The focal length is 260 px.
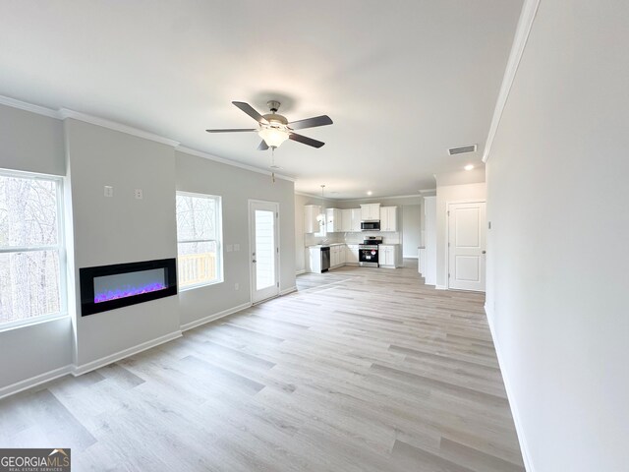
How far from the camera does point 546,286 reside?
4.22 feet

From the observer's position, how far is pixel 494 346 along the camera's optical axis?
10.4 ft

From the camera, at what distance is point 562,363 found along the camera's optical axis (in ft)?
3.51

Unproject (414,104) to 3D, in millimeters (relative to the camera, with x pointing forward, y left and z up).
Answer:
(2586, -979, 1287)

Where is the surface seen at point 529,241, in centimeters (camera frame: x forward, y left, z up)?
(162, -132, -3)

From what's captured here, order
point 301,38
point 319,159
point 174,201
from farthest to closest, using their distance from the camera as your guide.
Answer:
1. point 319,159
2. point 174,201
3. point 301,38

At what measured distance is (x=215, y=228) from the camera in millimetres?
4402

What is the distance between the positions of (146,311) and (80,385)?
3.11ft

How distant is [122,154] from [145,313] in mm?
1945

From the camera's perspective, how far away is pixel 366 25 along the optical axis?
5.22 feet

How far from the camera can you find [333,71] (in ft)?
6.66

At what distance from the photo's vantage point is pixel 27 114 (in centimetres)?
253

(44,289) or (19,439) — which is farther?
(44,289)

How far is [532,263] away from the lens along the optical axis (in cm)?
155

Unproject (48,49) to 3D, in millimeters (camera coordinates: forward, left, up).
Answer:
(1789, 1804, 1264)

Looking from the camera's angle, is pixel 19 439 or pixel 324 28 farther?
pixel 19 439

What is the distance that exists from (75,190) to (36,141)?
547mm

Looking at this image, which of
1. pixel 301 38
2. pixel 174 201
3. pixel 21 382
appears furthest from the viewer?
pixel 174 201

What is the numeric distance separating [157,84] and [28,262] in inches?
87.2

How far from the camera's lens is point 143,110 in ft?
8.77

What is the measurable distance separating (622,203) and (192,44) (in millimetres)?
2253

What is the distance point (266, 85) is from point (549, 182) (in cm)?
207

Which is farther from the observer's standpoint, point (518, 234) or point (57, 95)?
point (57, 95)
